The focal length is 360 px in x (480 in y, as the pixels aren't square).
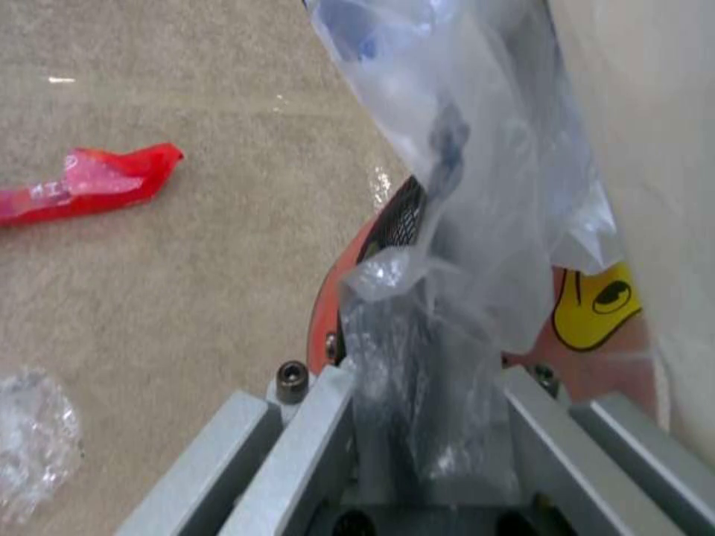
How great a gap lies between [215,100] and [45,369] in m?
0.34

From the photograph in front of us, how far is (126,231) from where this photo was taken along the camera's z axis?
438 mm

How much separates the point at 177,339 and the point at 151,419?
69 millimetres

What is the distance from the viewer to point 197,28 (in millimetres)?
586

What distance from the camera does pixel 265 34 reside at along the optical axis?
63.0 centimetres

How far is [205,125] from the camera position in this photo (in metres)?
0.53

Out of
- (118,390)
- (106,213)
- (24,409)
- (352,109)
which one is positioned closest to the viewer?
(24,409)

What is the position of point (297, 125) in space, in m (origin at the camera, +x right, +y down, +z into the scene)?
(-0.093, -0.170, 0.587)

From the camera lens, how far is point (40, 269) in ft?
1.29

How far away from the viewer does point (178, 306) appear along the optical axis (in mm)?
431

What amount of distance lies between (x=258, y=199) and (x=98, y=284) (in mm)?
205

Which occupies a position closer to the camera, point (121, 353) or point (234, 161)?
point (121, 353)

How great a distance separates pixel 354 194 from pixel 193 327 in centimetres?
27.8

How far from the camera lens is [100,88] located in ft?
1.61

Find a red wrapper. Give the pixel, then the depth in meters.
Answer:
(90,183), 0.412 meters

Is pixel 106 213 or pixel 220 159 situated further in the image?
pixel 220 159

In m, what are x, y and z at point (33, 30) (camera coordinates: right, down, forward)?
(-0.428, -0.236, 0.485)

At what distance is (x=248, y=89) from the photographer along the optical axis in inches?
22.74
